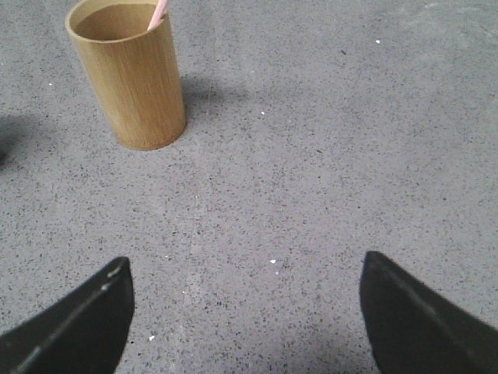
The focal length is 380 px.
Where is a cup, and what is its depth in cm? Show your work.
Location: (128, 60)
Endpoints: (92, 87), (173, 50)
Size in pixels = sqrt((173 - 92)**2 + (87 - 50)**2) = 89 px
Actual size ~ 7.9 cm
Depth = focal length * actual size / size in pixels = 380 * 7.9 / 89 = 33.7 cm
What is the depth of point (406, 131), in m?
0.420
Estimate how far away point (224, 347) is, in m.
0.287
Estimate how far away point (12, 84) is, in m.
0.461
